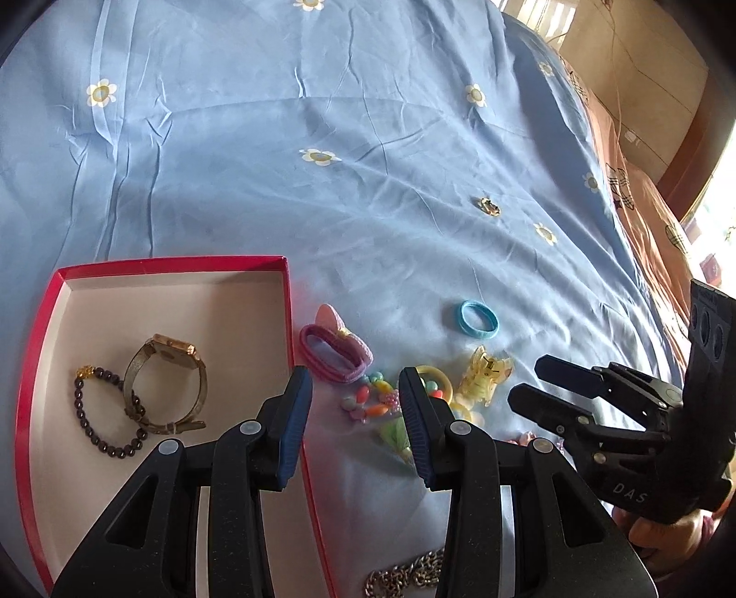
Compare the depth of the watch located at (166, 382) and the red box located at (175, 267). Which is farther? the red box
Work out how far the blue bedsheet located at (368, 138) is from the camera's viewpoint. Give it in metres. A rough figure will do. around 0.33 m
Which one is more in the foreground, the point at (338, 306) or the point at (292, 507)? the point at (292, 507)
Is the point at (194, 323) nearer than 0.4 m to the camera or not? yes
